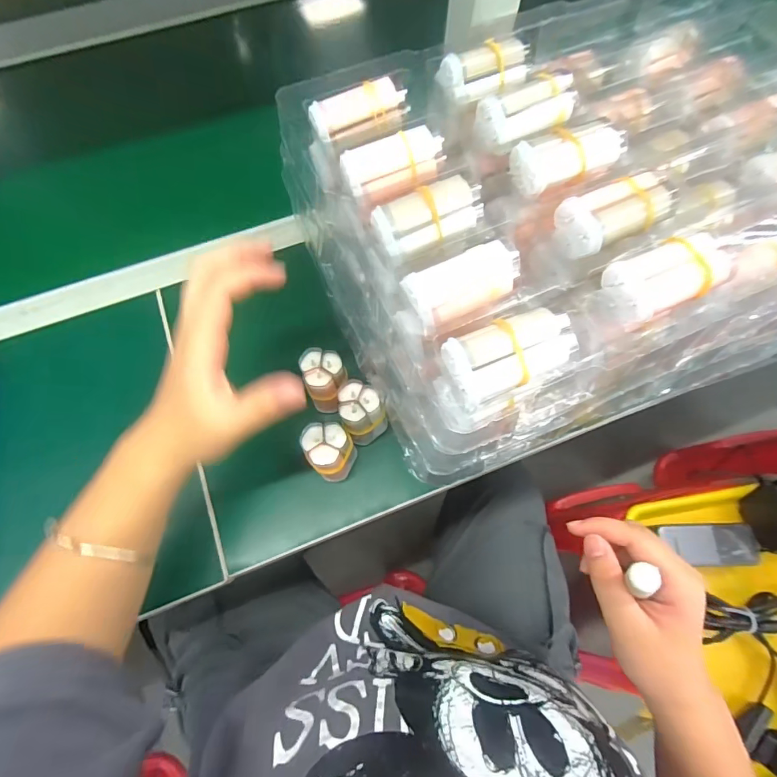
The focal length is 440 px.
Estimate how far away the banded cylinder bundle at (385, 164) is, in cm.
29.0
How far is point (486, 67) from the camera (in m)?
0.306
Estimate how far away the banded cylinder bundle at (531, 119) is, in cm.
30.1
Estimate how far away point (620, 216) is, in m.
0.255
